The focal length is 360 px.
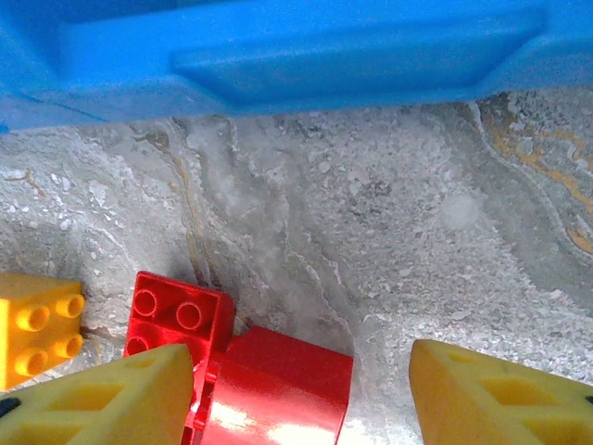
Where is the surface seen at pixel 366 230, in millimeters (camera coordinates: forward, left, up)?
(126, -24, -3)

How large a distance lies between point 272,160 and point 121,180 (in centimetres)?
6.3

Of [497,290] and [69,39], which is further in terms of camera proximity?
[497,290]

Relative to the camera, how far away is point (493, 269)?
118 millimetres

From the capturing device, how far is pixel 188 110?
0.357ft

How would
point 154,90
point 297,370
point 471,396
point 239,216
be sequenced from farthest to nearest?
1. point 239,216
2. point 297,370
3. point 154,90
4. point 471,396

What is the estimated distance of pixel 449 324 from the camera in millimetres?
122

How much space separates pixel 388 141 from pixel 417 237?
34 millimetres

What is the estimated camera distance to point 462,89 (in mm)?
95

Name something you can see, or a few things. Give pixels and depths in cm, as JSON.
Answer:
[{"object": "smooth red brick", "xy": [278, 389], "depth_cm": 10.0}, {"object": "studded red brick", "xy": [176, 320], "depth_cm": 12.3}]

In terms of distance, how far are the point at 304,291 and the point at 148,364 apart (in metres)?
0.064

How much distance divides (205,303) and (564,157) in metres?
0.124

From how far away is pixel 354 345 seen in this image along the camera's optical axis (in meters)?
0.128

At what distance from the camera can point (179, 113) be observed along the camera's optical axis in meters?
0.112

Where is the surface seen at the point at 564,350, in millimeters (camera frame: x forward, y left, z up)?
(115, -86, -41)

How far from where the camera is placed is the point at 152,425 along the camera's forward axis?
0.231ft

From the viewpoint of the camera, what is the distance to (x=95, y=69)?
0.267 ft

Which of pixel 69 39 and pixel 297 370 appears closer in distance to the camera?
pixel 69 39
